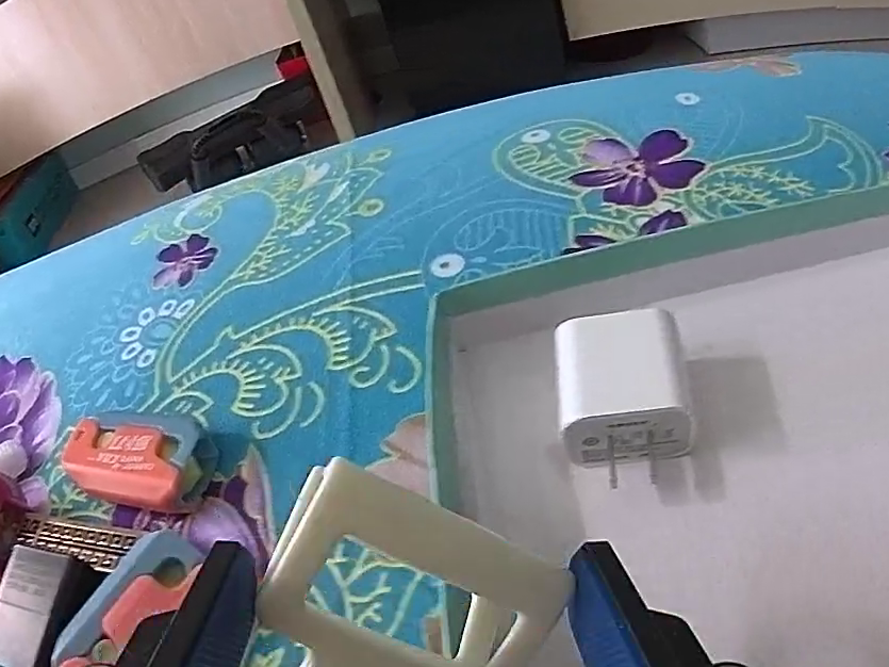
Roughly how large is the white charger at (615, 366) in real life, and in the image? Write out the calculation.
True size ≈ 4.8 cm
Edges: (606, 314), (633, 459)
Size in pixels = √((633 - 606)² + (459 - 314)²) = 147 px
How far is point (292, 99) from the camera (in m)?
1.238
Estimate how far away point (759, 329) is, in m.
0.215
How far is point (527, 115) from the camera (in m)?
0.345
